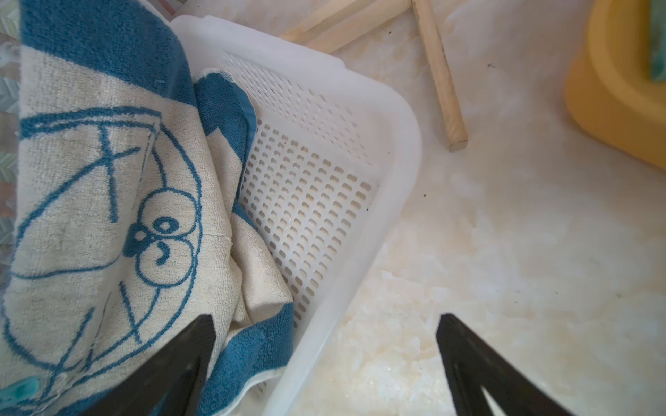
Distance from the fingertips to the white basket seen at <334, 162>: 17 cm.
The Euclidean distance from the gripper fingertips to the cartoon towel seen at <139, 250> is 17 cm.
